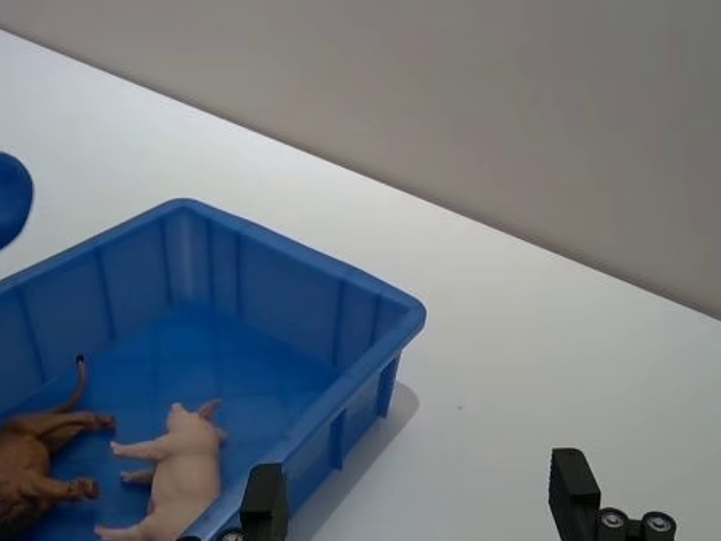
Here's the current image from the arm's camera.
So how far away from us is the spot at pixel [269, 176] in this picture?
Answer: Estimated at 60.1 centimeters.
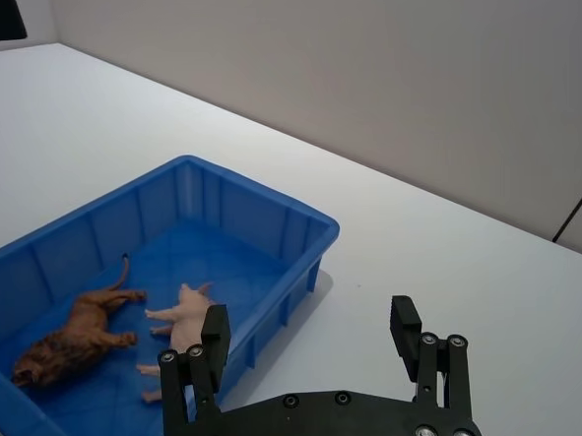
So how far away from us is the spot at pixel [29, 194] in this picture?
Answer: Estimated at 43.1 centimeters.
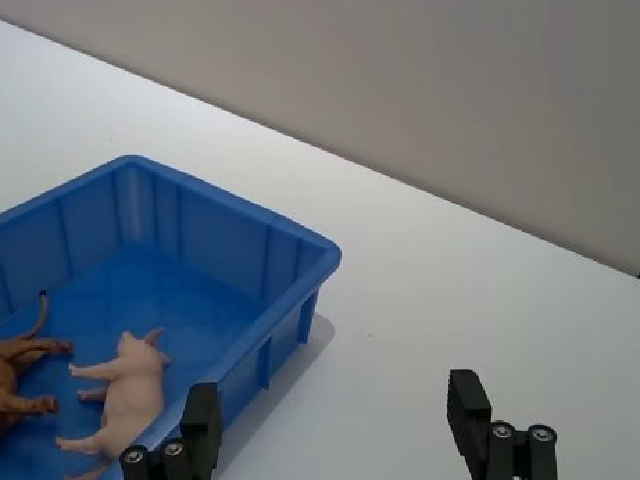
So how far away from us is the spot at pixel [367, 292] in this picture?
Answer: Estimated at 42.3 centimeters.
